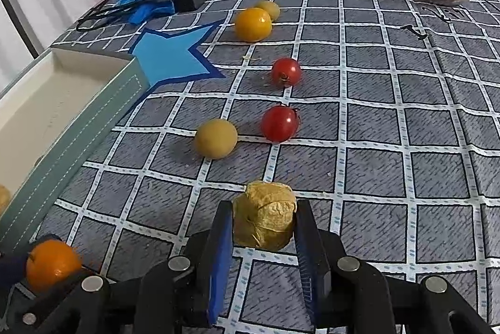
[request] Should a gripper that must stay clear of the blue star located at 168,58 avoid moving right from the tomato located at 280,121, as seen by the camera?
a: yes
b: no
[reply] b: no
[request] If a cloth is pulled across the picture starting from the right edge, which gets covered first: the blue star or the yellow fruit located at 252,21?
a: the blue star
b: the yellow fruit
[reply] b: the yellow fruit
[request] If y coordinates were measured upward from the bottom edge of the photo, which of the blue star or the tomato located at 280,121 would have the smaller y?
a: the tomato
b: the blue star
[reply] a: the tomato
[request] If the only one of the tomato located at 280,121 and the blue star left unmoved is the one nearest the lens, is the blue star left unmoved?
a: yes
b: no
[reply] b: no
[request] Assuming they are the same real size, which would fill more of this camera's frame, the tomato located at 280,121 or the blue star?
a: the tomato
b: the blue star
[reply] a: the tomato
